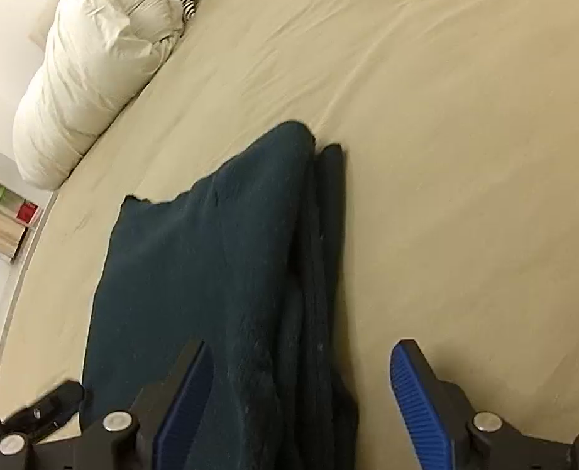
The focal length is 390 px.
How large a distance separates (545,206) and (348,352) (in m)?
0.10

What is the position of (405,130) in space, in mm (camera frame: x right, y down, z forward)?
(65, -60, 207)

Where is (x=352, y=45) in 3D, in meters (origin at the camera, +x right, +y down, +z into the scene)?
(0.053, -0.162, 0.300)

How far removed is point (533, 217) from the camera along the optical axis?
0.13m

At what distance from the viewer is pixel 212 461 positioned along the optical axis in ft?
0.55

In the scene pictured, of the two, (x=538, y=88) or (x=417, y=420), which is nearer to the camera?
(x=417, y=420)

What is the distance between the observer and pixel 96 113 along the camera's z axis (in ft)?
3.53

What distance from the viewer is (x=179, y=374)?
0.10m

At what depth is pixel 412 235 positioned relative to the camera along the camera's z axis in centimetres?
17.1

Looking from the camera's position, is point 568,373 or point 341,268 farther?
point 341,268

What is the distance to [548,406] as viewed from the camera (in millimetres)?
97

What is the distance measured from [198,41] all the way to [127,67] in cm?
29.4

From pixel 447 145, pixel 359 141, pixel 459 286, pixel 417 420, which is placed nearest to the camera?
pixel 417 420

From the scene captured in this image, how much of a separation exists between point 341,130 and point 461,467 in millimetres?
221

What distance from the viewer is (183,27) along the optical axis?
121.0 cm

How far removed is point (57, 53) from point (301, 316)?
4.013 feet

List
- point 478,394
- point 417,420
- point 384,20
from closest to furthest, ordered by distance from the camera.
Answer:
point 417,420 → point 478,394 → point 384,20

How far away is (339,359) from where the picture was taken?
0.17m

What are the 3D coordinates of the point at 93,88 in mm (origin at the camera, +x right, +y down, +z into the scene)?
(-589, -442, 996)

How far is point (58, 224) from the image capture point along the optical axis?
104.3cm

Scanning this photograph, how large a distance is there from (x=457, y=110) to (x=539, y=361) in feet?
0.45

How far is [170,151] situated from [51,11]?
5.496 feet
